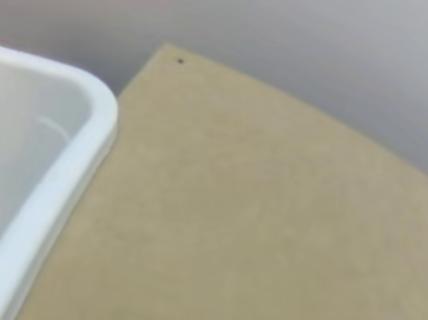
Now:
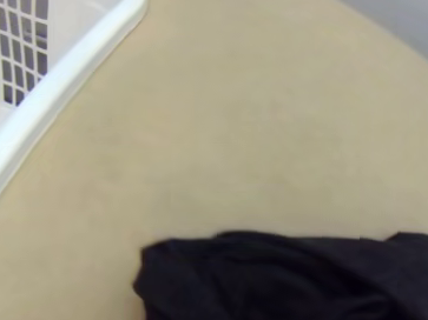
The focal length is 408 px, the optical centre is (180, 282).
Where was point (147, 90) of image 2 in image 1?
[141, 237]
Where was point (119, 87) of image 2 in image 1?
[106, 236]
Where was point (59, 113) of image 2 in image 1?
[35, 277]
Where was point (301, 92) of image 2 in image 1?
[302, 220]
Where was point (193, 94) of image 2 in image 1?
[195, 239]
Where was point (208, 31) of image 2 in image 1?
[190, 153]
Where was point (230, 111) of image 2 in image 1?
[240, 256]
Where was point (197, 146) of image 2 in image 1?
[215, 309]
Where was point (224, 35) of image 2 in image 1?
[209, 158]
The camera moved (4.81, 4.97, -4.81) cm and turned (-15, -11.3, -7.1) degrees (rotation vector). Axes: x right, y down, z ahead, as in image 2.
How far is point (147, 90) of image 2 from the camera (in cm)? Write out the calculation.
In image 1: (141, 237)
Lens distortion: too large to triangulate
Depth ≈ 24.6 cm
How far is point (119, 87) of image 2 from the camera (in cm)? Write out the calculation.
In image 1: (106, 236)
Lens distortion: too large to triangulate
Depth ≈ 24.3 cm
